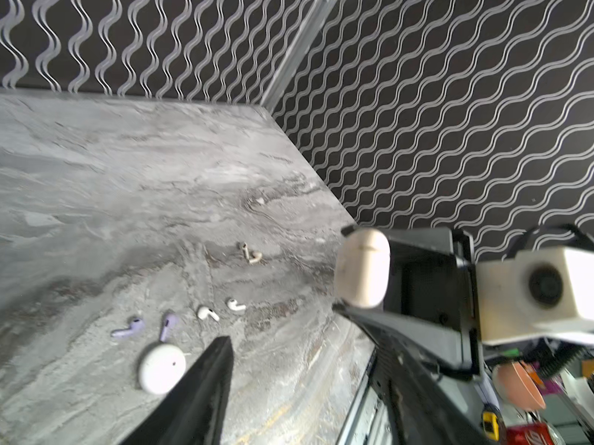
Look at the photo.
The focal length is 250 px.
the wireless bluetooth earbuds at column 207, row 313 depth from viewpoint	385 mm
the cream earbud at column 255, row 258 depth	495 mm
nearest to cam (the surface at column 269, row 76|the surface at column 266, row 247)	the surface at column 266, row 247
